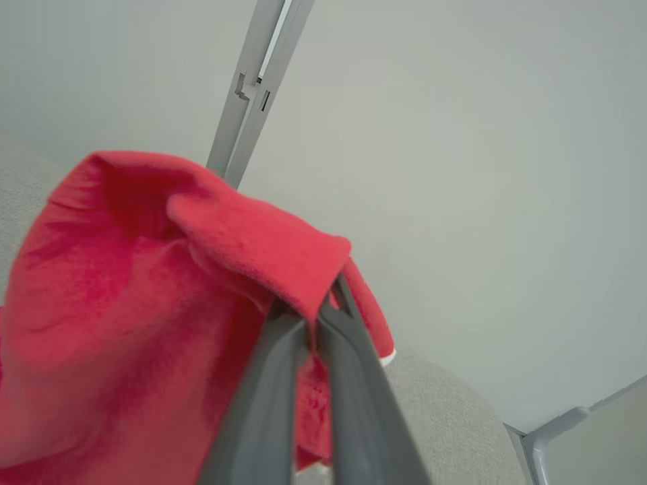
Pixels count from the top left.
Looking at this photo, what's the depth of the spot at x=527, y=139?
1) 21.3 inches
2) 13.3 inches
1
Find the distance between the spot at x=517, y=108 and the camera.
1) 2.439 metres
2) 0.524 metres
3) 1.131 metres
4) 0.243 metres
2
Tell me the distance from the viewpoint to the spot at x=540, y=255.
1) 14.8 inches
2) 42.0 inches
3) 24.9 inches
3
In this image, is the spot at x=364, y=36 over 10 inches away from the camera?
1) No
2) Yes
2
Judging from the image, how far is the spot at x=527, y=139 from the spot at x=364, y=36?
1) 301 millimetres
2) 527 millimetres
1
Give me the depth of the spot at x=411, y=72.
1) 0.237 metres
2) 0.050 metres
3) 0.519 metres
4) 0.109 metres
3
